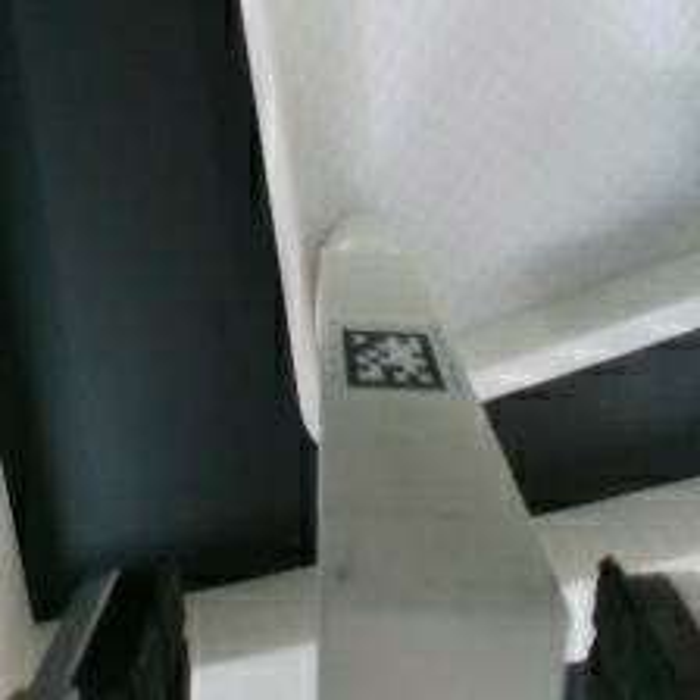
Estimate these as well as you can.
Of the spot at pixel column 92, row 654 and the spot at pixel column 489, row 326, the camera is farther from the spot at pixel column 489, row 326.
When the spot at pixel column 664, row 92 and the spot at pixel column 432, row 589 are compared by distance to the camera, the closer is the spot at pixel column 432, row 589.
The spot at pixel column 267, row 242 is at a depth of 19.2 centimetres.
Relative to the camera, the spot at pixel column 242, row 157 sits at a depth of 18.6 centimetres.
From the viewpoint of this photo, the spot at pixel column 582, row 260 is 19.7 centimetres away.
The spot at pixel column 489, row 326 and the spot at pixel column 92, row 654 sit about 16.0 centimetres from each other.
